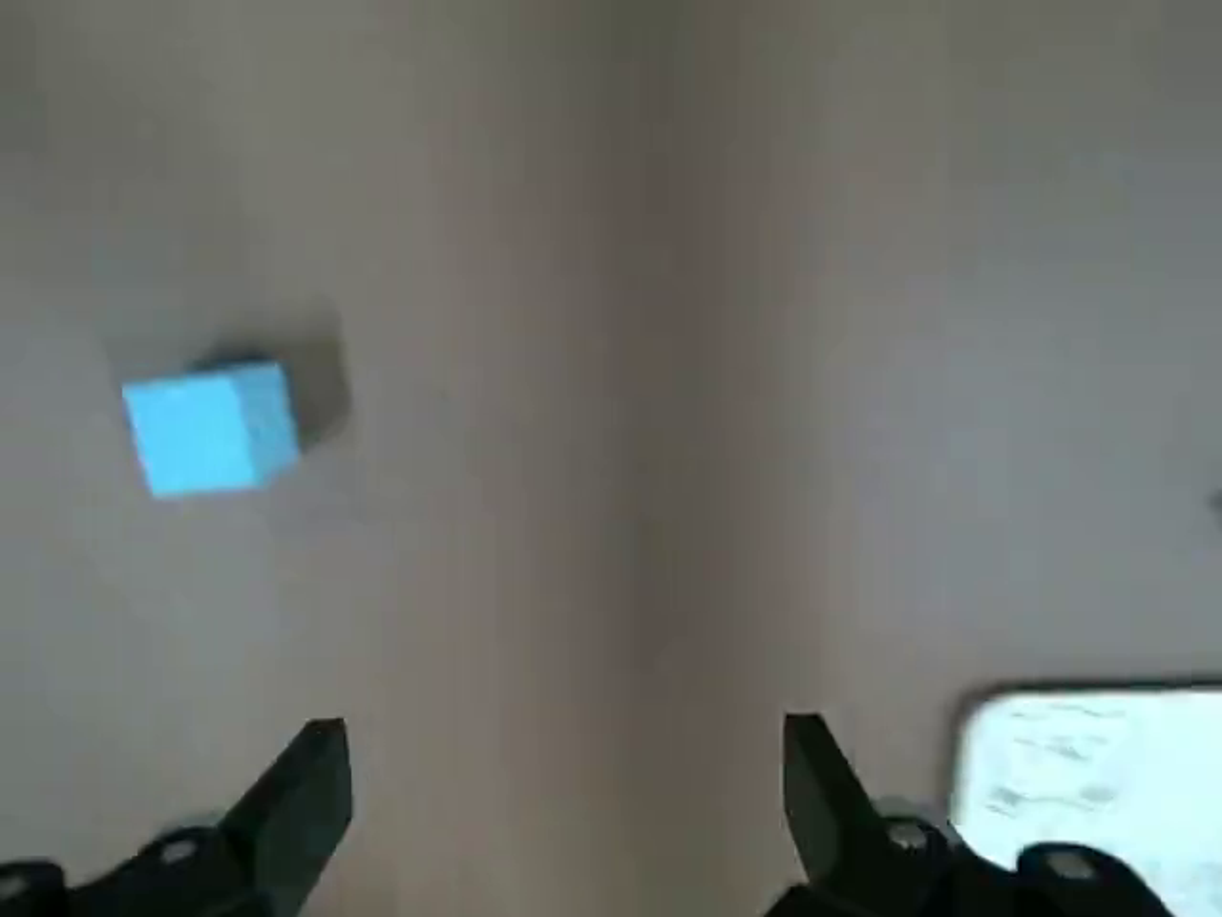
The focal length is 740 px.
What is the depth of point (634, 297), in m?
0.415
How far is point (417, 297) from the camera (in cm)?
41.4
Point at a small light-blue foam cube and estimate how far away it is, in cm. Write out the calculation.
Pixel: (214, 430)
Edges: (203, 373), (223, 491)
Size in the image = √((223 − 203)² + (491 − 373)²) = 120 px
Real size ≈ 6.0 cm
Depth = focal length × real size ÷ size in the image = 740 × 6.0 ÷ 120 = 37.0 cm
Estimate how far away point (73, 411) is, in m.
0.429
